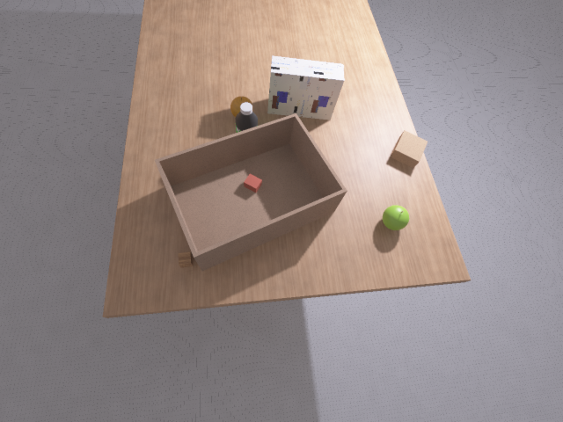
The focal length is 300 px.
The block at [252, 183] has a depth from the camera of 80.0 centimeters.
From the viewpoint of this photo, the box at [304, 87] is 84.4 centimeters away.
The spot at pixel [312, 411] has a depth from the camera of 132.4 centimeters.
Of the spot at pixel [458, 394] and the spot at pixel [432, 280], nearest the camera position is the spot at pixel [432, 280].
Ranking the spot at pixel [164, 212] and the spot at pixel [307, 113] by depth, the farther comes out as the spot at pixel [307, 113].
